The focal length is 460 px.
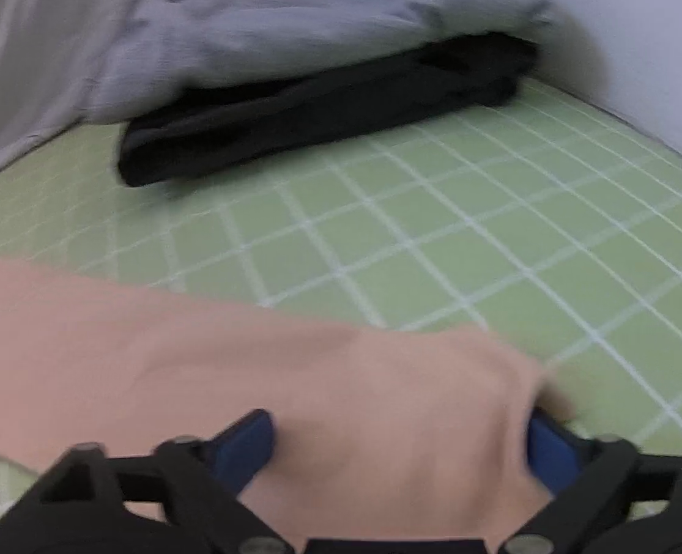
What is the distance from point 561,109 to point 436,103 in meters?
0.120

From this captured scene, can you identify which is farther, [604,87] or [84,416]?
[604,87]

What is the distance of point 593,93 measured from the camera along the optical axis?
0.342 meters

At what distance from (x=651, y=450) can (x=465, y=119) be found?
0.275m

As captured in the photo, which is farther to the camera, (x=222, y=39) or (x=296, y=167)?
(x=296, y=167)

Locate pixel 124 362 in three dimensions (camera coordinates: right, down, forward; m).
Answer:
(-0.102, 0.038, 0.193)

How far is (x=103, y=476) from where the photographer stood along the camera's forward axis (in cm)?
7.2

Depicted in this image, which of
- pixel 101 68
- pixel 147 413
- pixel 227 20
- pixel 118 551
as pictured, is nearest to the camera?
pixel 118 551

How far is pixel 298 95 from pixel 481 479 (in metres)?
0.241

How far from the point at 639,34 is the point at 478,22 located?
14.7cm

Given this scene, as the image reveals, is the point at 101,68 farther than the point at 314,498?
Yes

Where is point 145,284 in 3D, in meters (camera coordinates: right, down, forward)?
(-0.107, 0.003, 0.234)

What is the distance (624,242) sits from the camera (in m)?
0.214

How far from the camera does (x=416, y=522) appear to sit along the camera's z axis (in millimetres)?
120

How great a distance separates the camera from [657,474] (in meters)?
0.066

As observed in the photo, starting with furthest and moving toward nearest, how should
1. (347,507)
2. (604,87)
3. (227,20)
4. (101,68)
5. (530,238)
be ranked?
(101,68)
(604,87)
(227,20)
(530,238)
(347,507)

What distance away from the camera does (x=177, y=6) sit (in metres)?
0.273

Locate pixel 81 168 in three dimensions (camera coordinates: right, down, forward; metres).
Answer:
(-0.246, -0.104, 0.369)

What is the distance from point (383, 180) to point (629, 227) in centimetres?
15.2

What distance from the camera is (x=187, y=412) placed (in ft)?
0.548

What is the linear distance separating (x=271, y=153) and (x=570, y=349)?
9.25 inches

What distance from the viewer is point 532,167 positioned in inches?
10.79

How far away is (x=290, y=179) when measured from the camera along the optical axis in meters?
0.289
